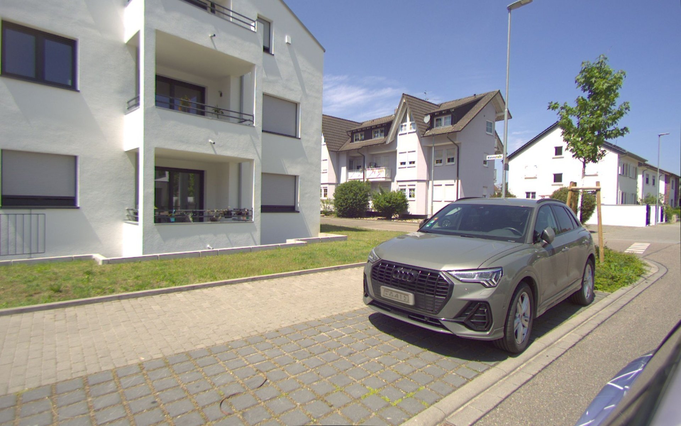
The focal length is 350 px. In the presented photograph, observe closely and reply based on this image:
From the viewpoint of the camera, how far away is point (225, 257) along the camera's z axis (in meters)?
8.93

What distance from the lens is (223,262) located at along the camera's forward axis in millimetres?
7996

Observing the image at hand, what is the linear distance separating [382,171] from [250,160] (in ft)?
76.5

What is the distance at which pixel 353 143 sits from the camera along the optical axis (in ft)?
119

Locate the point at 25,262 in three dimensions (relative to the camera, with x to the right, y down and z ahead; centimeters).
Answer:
(-633, 105, 719)

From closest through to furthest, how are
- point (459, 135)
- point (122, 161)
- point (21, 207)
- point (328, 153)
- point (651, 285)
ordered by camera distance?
point (651, 285) < point (21, 207) < point (122, 161) < point (459, 135) < point (328, 153)

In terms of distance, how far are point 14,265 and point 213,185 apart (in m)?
6.33

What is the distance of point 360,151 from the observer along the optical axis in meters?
35.6

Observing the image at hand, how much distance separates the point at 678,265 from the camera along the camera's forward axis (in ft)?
29.8

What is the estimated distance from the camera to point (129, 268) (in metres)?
7.10

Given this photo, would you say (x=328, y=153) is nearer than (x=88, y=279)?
No

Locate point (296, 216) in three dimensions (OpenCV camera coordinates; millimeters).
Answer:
(-1607, 293, 14252)

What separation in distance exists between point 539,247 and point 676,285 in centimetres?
495

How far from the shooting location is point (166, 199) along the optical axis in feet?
39.4

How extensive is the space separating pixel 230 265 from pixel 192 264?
0.81 meters

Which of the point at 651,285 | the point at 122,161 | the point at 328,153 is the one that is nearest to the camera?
the point at 651,285

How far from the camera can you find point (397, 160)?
104 feet

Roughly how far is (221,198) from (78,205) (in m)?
4.28

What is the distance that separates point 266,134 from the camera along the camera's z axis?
13.1 metres

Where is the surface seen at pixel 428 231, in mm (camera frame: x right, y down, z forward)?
(1215, 285, 4615)

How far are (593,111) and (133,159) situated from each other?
11601 millimetres

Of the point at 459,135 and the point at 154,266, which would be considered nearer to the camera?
the point at 154,266

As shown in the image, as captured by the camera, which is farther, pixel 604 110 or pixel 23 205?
pixel 23 205
